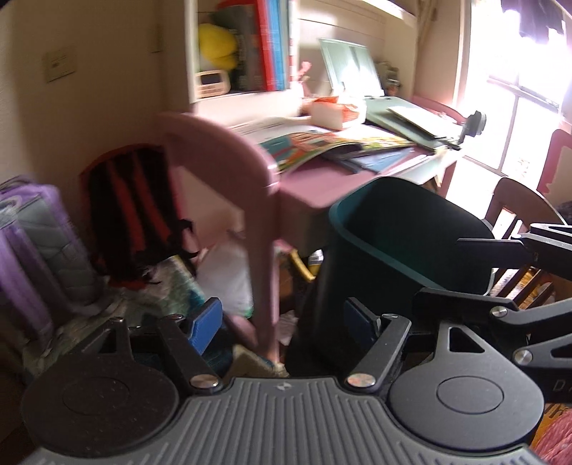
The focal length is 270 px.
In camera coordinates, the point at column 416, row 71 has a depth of 1.038 meters.
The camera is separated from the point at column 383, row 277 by 0.273 meters.
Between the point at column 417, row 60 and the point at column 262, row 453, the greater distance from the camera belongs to the point at column 417, row 60.
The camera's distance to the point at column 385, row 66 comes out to 1.018 meters.
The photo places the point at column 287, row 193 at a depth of 0.375 meters.
